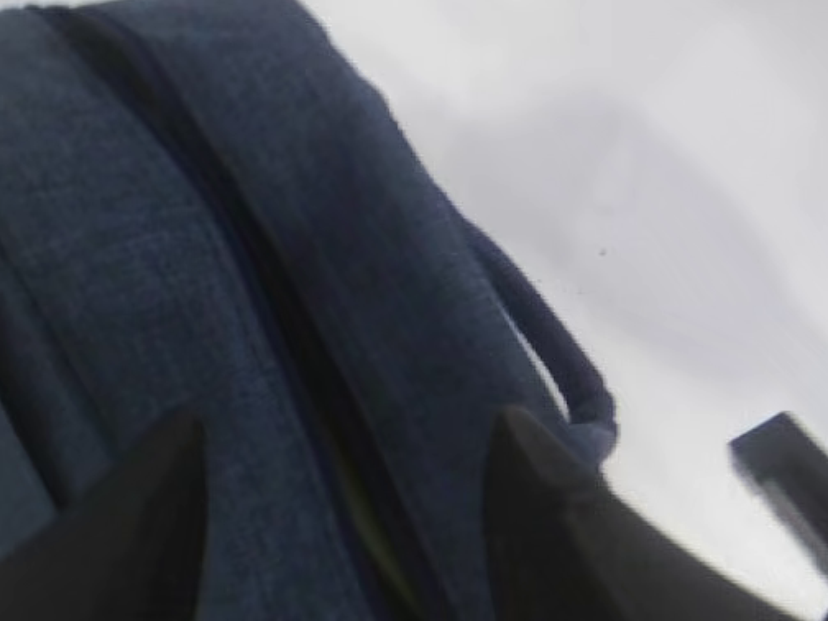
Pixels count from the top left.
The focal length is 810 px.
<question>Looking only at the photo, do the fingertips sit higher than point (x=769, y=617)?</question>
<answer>yes</answer>
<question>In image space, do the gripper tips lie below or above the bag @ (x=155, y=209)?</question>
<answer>below</answer>
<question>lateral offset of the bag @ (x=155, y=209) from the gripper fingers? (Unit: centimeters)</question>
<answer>4 cm left</answer>
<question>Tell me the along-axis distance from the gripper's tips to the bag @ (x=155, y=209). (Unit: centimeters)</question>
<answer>6 cm</answer>
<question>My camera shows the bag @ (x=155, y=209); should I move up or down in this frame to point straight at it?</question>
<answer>up</answer>
